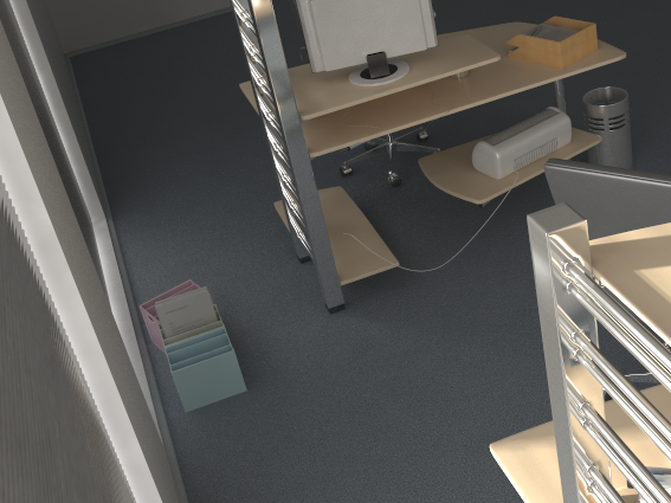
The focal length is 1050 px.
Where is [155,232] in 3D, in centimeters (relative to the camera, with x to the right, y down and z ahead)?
(-91, -10, 536)

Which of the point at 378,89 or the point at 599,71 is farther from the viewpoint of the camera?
the point at 599,71

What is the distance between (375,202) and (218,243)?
792 mm

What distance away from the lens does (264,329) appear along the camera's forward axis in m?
4.41

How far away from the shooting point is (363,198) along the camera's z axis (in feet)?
17.1

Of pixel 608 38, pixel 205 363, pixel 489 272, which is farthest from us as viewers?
pixel 608 38

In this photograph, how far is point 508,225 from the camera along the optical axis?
4.72m

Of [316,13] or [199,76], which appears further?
[199,76]

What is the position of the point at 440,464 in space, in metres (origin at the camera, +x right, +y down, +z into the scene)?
(0.35, 0.71, 3.50)

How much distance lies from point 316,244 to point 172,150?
223 centimetres

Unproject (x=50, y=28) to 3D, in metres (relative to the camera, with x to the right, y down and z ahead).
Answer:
(-1.85, -1.45, 6.91)

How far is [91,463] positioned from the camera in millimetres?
2226

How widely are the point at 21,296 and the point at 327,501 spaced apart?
1718 millimetres

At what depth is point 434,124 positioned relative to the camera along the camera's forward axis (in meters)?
5.79

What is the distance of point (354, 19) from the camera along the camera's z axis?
13.3 ft

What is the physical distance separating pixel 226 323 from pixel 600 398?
9.30ft

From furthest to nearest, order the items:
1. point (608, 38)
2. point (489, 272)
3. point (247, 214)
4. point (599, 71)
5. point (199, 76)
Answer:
point (199, 76), point (608, 38), point (599, 71), point (247, 214), point (489, 272)

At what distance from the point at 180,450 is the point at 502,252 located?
63.9 inches

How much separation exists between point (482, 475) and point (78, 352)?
1.45m

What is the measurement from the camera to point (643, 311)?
157 centimetres

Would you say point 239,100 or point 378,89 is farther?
point 239,100

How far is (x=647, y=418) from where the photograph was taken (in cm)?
156

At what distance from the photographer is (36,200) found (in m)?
2.42
